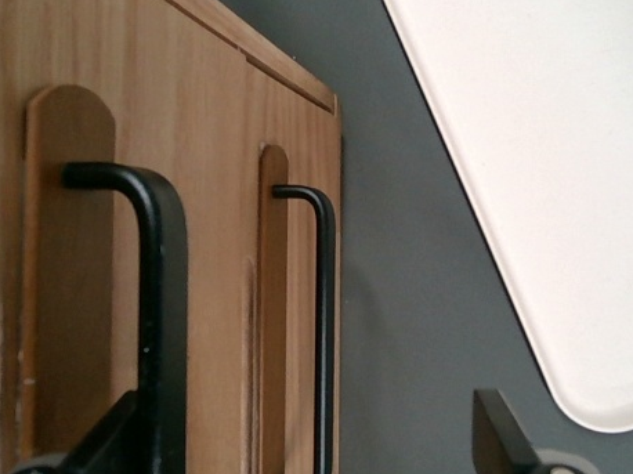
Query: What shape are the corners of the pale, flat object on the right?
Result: Rounded
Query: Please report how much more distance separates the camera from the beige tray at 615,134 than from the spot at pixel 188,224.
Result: 124 mm behind.
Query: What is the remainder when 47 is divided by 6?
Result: 5
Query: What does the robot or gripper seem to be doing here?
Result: It seems to be near a wooden cabinet, perhaps about to open it, but the exact task isn't clear.
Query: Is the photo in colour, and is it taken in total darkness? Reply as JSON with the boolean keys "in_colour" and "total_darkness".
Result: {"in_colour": true, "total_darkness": false}
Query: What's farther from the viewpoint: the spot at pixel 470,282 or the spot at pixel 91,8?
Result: The spot at pixel 470,282 is more distant.
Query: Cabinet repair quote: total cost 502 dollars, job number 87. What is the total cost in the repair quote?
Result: The total cost is 502 dollars.
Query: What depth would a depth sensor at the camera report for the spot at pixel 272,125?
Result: Roughly 291 mm from the viewpoint.
